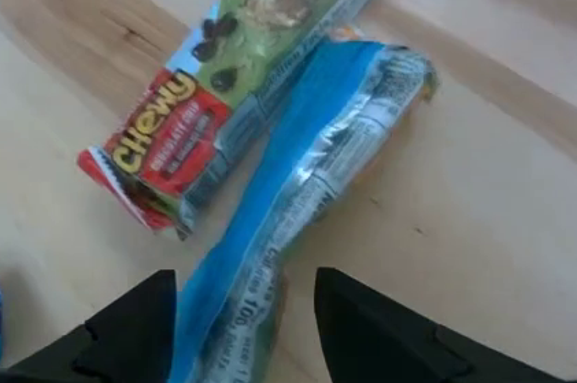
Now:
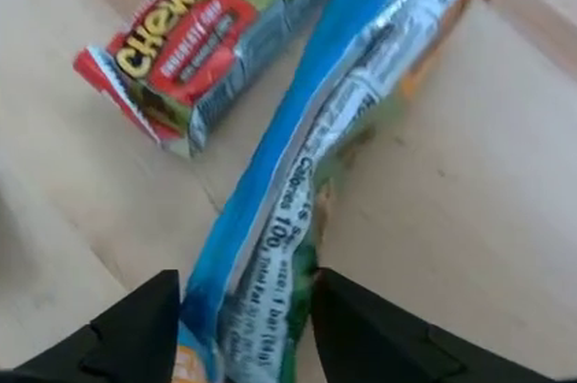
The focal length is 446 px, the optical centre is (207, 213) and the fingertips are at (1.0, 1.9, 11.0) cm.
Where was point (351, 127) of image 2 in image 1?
[312, 220]
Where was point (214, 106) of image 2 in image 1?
[200, 193]
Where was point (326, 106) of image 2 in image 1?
[291, 200]
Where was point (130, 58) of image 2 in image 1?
[125, 156]
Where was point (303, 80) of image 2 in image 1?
[267, 177]
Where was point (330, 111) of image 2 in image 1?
[295, 206]
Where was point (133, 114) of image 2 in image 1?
[129, 207]
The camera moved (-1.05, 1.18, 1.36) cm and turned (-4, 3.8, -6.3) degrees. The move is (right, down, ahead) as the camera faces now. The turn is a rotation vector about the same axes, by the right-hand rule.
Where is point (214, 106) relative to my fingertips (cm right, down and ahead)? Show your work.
Match in image 1: (200, 193)
Lens distortion: small
With the camera's turn undone = (200, 193) rotated by (4, -3.8, 6.3) degrees = (174, 159)
Parallax in y = 159 − 106 = 53 px
Pixels from centre = 159 − 213 = -54 px
Depth = (focal length × move down − pixels from centre × move ahead) / parallax = (446 × 1.18 − (-54) × 1.36) / 53 = (526.28 − (-73.44)) / 53 = 599.72 / 53 = 11.3 cm
Right of the camera = (x − centre x) × depth / focal length = (214 − 207) × 11.3 / 446 = 0.2 cm
Down from the camera = (y − centre y) × depth / focal length = (106 − 213) × 11.3 / 446 = -2.7 cm
Offset = (right, down, depth) − fingertips = (0.2, -2.7, 11.3) − (1.0, 1.9, 11.0) = (-0.8, -4.6, 0.3) cm
Would the fingertips close on that exact spot? no
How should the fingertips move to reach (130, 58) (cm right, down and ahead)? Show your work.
Match in image 1: (125, 156)
Lens distortion: small
With the camera's turn undone = (125, 156) rotated by (4, -3.8, 6.3) degrees = (102, 112)
Parallax in y = 112 − 58 = 54 px
Pixels from centre = 112 − 213 = -101 px
Depth = (focal length × move down − pixels from centre × move ahead) / parallax = (446 × 1.18 − (-101) × 1.36) / 54 = (526.28 − (-137.36)) / 54 = 663.64 / 54 = 12.3 cm
Right of the camera = (x − centre x) × depth / focal length = (130 − 207) × 12.3 / 446 = -2.1 cm
Down from the camera = (y − centre y) × depth / focal length = (58 − 213) × 12.3 / 446 = -4.3 cm
Offset = (right, down, depth) − fingertips = (-2.1, -4.3, 12.3) − (1.0, 1.9, 11.0) = (-3.1, -6.2, 1.3) cm
Would the fingertips close on that exact spot? no
